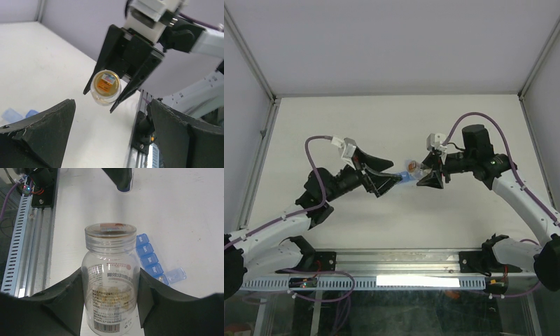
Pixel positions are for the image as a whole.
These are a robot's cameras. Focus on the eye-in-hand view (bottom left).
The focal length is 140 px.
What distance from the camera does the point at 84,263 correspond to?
109 mm

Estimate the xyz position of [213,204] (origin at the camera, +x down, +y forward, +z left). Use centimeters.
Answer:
(-14.6, 40.8, -30.6)

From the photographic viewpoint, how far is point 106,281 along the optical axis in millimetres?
99

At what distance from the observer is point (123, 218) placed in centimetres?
40.5

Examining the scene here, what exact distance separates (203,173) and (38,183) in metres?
0.54

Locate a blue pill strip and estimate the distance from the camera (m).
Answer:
(149, 258), 0.335 m

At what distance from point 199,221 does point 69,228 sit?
0.38 meters

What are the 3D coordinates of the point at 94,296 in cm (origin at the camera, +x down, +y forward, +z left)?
(3.4, 10.6, 1.4)

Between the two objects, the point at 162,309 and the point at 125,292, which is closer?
the point at 162,309

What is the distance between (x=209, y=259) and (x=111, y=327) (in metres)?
0.35

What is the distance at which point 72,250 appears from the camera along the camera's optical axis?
0.38 m

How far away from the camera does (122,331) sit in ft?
0.39

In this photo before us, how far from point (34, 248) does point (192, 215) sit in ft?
1.54

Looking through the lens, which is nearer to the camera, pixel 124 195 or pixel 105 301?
pixel 105 301

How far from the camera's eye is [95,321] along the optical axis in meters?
0.11

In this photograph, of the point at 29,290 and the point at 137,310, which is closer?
the point at 137,310

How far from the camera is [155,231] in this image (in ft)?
1.26

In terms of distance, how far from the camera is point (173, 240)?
14.65 inches
